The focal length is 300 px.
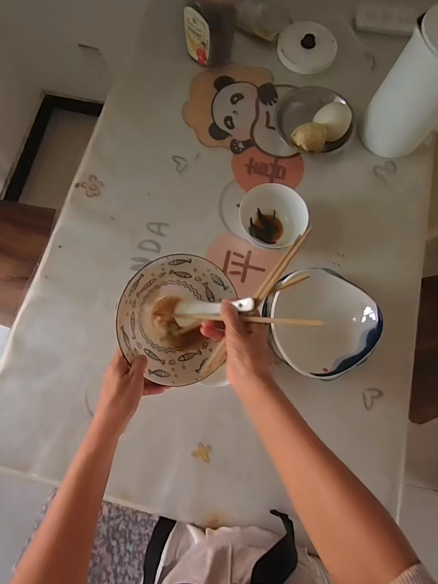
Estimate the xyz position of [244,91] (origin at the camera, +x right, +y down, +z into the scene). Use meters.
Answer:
(0.065, -0.500, 0.745)

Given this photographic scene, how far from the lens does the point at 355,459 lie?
566mm

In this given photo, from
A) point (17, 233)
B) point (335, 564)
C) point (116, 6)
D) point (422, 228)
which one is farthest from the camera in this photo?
point (116, 6)

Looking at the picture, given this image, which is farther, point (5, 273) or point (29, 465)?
point (5, 273)

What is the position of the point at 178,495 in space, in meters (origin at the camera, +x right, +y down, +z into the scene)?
(-0.075, 0.372, 0.545)

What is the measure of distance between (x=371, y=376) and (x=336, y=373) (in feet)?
0.396

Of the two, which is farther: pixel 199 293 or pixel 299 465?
pixel 199 293

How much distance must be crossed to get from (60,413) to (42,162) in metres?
1.412

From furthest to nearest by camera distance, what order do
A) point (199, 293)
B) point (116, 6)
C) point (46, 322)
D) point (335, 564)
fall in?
point (116, 6), point (46, 322), point (199, 293), point (335, 564)

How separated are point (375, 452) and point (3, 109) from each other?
1.655 m

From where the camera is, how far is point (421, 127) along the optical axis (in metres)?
0.638

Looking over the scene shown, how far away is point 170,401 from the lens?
583 millimetres

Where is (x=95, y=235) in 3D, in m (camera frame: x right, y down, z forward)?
(-0.269, -0.124, 0.650)

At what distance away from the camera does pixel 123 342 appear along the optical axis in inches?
16.19

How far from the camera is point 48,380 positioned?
578mm

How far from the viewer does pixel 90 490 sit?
0.327 meters

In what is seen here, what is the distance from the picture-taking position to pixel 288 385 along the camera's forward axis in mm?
608

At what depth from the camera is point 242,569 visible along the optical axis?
1.221 ft

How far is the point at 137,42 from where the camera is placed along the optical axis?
75.5 cm

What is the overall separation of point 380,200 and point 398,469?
57.1cm

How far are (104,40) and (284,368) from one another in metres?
1.543

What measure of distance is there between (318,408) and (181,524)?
0.332m
